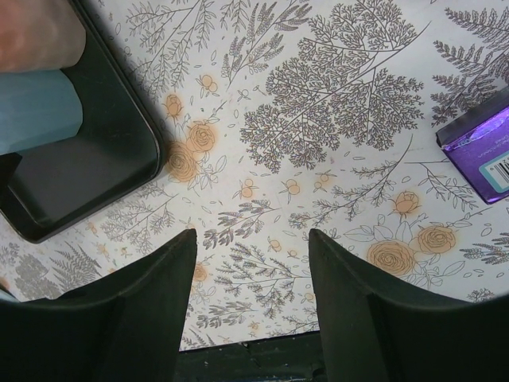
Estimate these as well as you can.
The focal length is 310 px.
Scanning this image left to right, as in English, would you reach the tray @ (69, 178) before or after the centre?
before
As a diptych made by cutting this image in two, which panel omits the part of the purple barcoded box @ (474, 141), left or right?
left
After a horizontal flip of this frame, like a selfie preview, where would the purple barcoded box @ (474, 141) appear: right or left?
left
